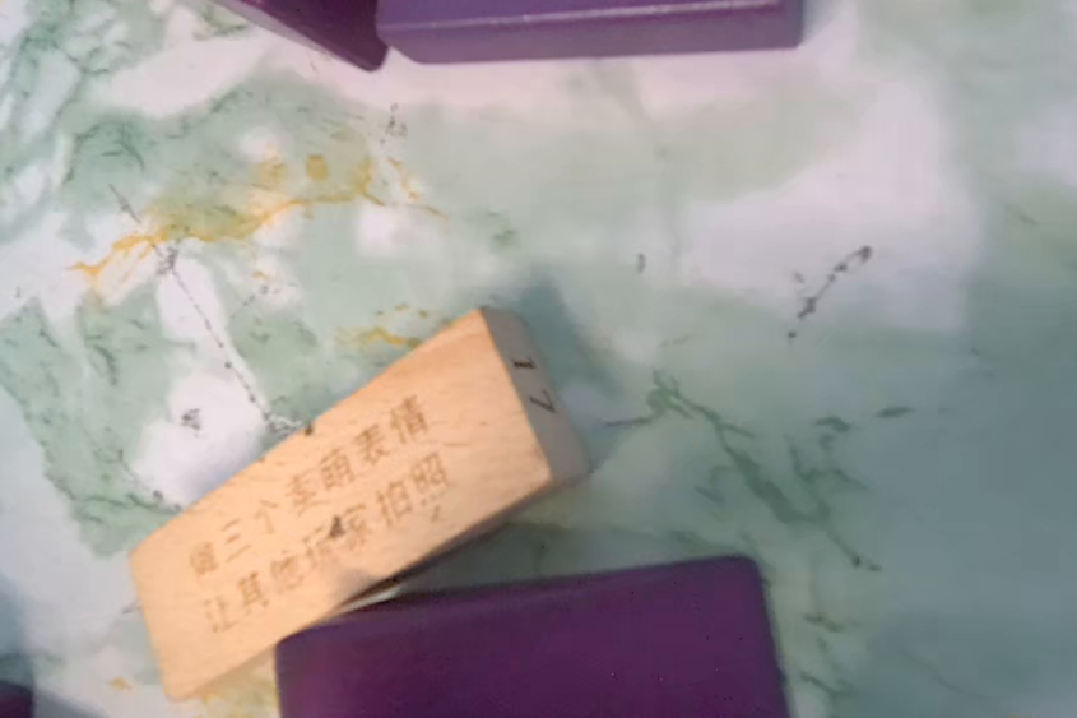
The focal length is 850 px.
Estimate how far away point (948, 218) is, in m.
0.109
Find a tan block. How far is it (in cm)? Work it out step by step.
Position in the image: (453, 440)
Edge pixels: (301, 430), (385, 582)
Size in pixels = √((385 − 301)² + (582 − 430)²) = 174 px
Actual size ≈ 2.4 cm
Depth = focal length × actual size / size in pixels = 850 × 2.4 / 174 = 11.7 cm
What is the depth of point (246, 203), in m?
0.158
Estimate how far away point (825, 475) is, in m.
0.112
